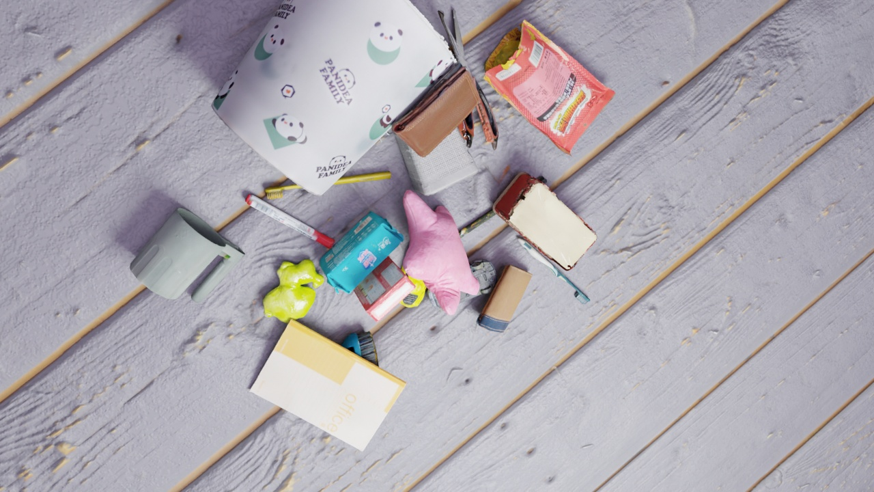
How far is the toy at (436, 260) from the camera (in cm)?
93.7
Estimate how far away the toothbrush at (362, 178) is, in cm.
94.7
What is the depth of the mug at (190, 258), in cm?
89.0
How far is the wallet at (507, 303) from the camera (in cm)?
104.9
